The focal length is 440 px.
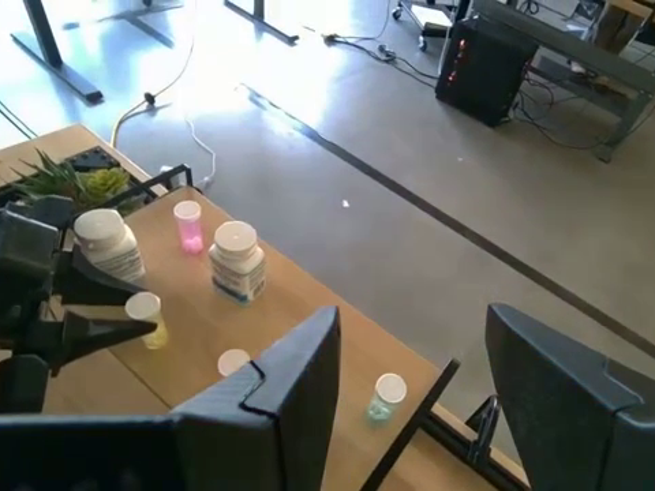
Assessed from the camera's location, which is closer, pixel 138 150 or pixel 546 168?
pixel 138 150

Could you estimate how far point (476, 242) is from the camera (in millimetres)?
2023

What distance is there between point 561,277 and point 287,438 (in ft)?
7.039

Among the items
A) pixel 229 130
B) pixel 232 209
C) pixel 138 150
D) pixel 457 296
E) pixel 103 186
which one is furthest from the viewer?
pixel 229 130

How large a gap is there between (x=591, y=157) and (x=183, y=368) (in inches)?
114.58

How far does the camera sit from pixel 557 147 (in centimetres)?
264.4

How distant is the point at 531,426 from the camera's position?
0.260 feet

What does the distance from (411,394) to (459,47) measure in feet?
8.875

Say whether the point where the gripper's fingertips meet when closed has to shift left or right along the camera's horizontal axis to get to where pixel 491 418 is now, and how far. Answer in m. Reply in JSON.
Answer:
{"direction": "right", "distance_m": 0.184}

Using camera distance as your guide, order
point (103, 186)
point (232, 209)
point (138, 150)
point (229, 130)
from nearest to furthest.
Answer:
point (103, 186) < point (232, 209) < point (138, 150) < point (229, 130)

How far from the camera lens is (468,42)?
8.508 feet

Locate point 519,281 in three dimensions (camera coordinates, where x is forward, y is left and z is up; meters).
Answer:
(1.883, -0.850, -0.161)

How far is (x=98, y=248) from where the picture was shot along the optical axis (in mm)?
432

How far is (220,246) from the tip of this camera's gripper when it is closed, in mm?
344

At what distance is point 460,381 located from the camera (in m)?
1.549

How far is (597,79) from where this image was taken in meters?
2.882

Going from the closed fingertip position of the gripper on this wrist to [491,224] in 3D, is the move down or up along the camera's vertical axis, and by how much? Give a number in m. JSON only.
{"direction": "up", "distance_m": 0.123}

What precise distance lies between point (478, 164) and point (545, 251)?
26.19 inches

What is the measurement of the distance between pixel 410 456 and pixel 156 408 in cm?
31.2

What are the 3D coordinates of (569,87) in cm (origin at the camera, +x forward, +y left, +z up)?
(271.3, -157.1, 102.5)

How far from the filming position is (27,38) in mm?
2686

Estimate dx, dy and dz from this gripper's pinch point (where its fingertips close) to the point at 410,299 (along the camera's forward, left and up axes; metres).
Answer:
(1.664, -0.314, -0.199)

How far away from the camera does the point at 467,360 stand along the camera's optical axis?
1.607 m

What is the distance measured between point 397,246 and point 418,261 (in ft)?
0.378

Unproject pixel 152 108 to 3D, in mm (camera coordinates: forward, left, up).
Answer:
(2430, 908, 718)

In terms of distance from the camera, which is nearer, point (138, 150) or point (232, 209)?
point (232, 209)

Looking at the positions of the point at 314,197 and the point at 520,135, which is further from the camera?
the point at 520,135
